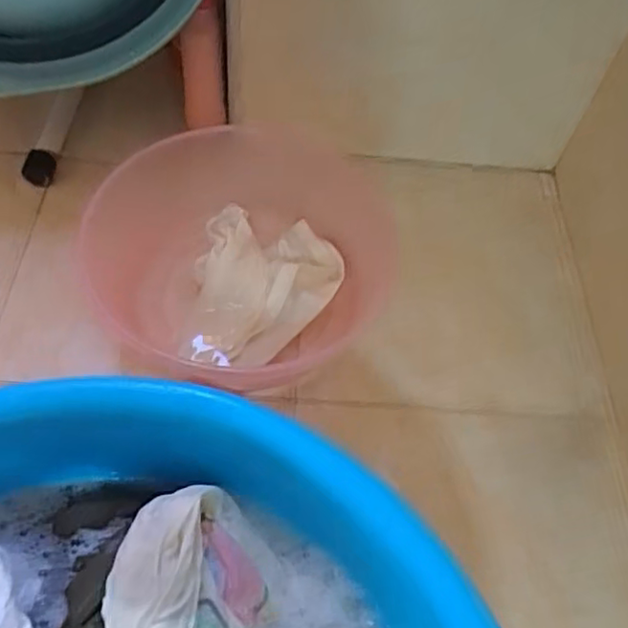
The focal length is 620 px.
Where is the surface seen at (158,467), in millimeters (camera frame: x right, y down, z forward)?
(-111, 109, 444)

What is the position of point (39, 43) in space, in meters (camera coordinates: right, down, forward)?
(-0.249, -0.246, 0.566)

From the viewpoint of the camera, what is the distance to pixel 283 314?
2.018ft

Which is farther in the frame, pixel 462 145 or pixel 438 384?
pixel 462 145

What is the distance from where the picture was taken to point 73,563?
1.386 ft

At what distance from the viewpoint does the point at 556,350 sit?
658 mm

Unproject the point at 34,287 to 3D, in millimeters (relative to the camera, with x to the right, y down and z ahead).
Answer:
(-292, -28, 654)

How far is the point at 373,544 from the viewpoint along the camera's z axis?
0.41 m

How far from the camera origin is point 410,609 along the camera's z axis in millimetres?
403

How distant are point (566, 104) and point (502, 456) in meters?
0.49

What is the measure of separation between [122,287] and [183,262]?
0.07 m

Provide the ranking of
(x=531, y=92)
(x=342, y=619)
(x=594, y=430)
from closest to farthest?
1. (x=342, y=619)
2. (x=594, y=430)
3. (x=531, y=92)

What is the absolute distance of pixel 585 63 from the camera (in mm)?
776

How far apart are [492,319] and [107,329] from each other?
0.40m

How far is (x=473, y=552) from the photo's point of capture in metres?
0.53

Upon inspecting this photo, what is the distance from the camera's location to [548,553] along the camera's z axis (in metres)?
0.54

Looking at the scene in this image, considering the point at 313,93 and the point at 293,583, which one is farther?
the point at 313,93

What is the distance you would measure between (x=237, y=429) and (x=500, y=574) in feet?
0.91

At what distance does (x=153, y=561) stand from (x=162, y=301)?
1.035ft

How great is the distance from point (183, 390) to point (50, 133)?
0.47 meters

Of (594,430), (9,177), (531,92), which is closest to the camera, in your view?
(594,430)

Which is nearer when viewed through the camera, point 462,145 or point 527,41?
point 527,41

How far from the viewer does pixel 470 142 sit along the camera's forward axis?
853 mm
